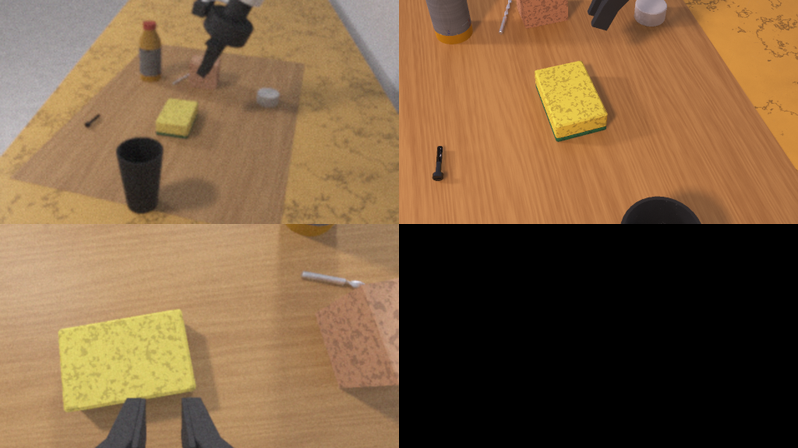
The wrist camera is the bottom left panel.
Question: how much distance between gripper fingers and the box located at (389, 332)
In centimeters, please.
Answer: roughly 14.9cm

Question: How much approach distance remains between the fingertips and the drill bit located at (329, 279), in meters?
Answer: roughly 0.125m

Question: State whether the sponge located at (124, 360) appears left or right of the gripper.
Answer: left

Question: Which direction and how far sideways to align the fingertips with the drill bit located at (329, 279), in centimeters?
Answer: 14.3cm to the right

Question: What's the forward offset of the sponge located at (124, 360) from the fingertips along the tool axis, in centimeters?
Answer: roughly 8.3cm

